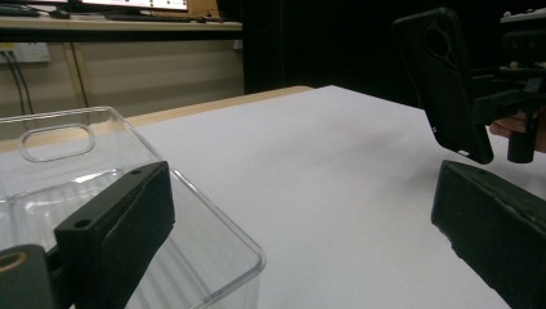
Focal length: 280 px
the surface at (x=19, y=152) range from camera (cm): 25.1
the surface at (x=223, y=77)/the tray at (x=213, y=218) farther from lens: surface at (x=223, y=77)
range to the surface at (x=58, y=106) (cm): 125.7
the surface at (x=386, y=225) z distance from camera (cm): 26.0
3D distance between the surface at (x=316, y=280) and the tray at (x=213, y=218) (cm): 9.8
depth at the surface at (x=316, y=280) (cm): 20.2
the surface at (x=180, y=97) camera range (cm): 173.9
the surface at (x=374, y=83) distance from viewpoint (cm): 140.0
